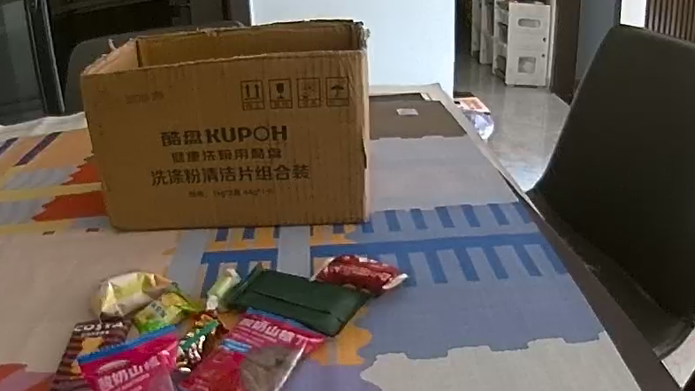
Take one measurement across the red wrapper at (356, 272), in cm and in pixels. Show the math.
Actual size ~ 5.4 cm
Opposite edges: (325, 264), (400, 284)
Apparent size = sqrt((400 - 325)**2 + (284 - 264)**2) = 78 px
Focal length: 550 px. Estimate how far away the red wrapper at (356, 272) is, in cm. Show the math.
Depth = focal length * actual size / apparent size = 550 * 5.4 / 78 = 38.1 cm
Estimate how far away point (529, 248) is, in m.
0.421
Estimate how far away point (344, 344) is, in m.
0.336
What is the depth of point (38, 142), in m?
0.733
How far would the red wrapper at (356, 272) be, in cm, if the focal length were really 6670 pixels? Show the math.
Depth = focal length * actual size / apparent size = 6670 * 5.4 / 78 = 461.8 cm
